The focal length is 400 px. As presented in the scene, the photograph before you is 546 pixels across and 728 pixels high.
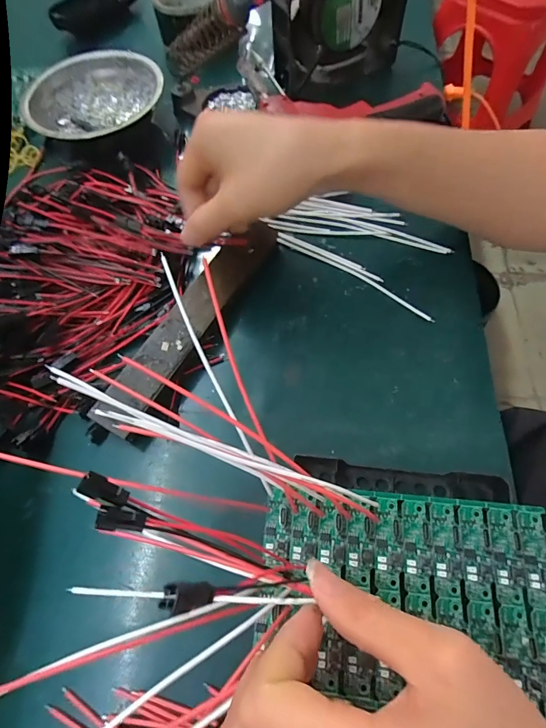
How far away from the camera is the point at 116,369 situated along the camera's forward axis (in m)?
0.28

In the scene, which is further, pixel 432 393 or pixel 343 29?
pixel 343 29

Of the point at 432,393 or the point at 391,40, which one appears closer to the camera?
the point at 432,393

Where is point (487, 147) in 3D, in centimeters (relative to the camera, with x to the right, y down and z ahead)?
(13.6, -13.7, 25.4)

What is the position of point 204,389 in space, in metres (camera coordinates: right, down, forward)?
(-0.046, 0.017, 0.265)

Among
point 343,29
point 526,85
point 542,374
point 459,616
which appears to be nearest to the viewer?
point 459,616

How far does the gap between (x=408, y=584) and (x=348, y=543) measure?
1.28 inches

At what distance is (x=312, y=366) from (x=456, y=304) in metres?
0.11

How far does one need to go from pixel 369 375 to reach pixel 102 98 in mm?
397

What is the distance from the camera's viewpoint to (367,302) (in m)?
0.29

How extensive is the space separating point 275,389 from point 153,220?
0.540 feet

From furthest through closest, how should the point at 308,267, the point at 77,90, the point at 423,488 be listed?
the point at 77,90 > the point at 308,267 > the point at 423,488

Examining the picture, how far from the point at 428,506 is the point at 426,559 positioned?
25 millimetres

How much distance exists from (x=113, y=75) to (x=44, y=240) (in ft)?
0.77

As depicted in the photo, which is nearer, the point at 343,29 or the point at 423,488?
the point at 423,488

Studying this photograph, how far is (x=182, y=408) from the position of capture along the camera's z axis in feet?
0.87

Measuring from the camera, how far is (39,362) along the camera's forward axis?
0.887 ft

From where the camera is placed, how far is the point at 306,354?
278 millimetres

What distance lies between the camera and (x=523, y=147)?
258mm

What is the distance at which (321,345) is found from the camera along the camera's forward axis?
281mm

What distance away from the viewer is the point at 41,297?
0.28 m

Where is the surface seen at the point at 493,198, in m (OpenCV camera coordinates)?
(0.148, -0.111, 0.269)

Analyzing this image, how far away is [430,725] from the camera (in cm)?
11.7
